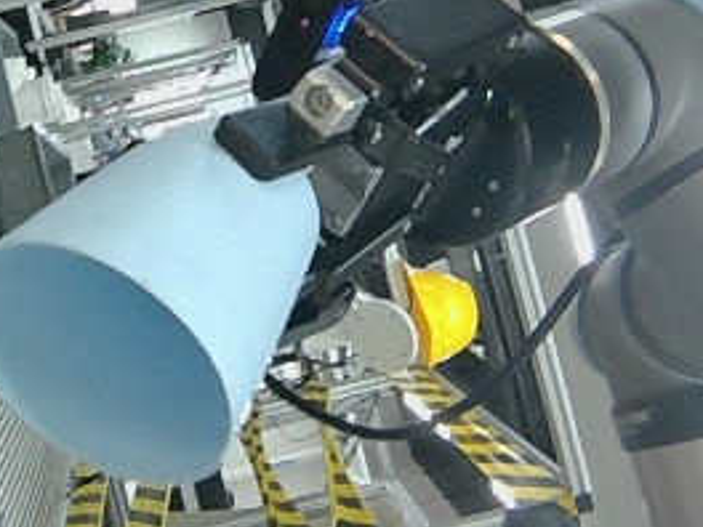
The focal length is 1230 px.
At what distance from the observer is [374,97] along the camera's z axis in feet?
1.460

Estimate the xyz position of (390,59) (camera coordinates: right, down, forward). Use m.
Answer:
(0.014, -0.072, 0.439)

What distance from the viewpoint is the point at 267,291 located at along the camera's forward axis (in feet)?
1.355

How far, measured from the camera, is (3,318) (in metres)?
0.418

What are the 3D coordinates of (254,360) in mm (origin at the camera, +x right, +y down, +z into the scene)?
(-31, 31, 399)

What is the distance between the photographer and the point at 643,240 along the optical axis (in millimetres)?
559

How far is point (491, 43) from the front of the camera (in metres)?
0.470

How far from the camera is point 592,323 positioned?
0.655 m

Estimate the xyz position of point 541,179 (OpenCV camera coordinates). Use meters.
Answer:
(0.074, -0.034, 0.504)

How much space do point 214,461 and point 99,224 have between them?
3.22 inches

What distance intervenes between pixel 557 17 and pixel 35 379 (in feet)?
0.832

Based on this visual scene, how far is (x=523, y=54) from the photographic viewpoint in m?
0.486

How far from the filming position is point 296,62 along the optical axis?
509 millimetres

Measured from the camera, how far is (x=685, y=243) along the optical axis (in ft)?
1.772
